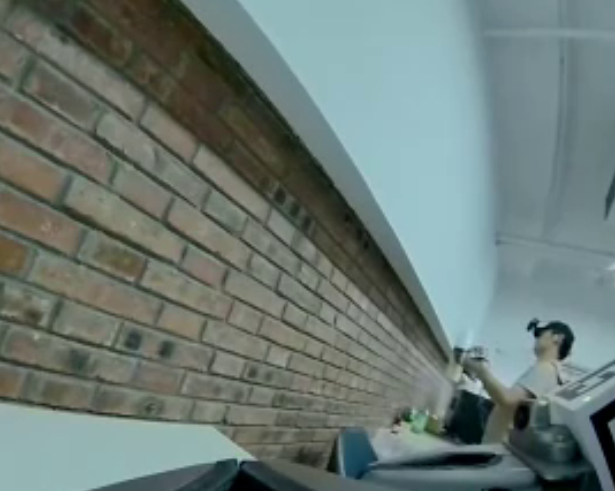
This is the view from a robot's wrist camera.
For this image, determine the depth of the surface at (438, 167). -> roughly 1.39 m
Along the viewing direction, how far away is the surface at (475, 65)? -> roughly 1.83 m
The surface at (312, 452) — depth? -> roughly 1.23 m
